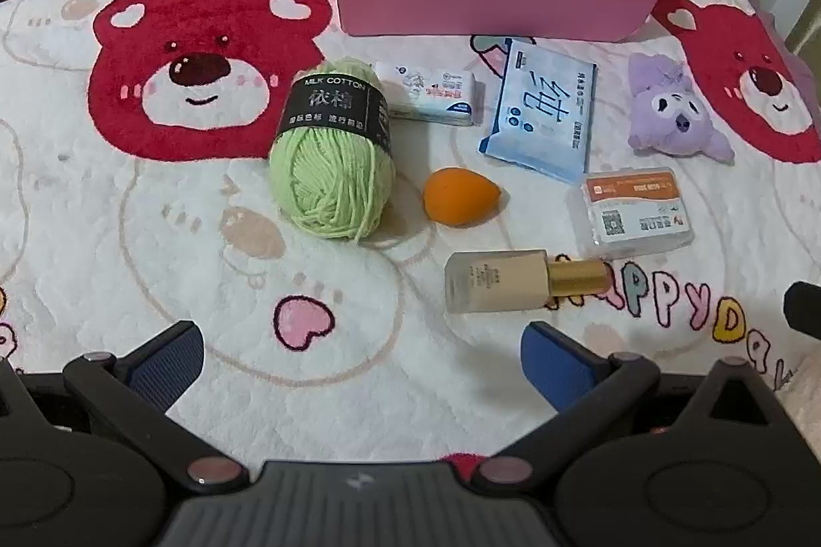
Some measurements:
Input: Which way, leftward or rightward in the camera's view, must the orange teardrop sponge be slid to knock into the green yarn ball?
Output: leftward
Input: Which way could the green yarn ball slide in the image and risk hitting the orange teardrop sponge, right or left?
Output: right
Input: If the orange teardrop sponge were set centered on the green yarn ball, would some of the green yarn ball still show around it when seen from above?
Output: yes
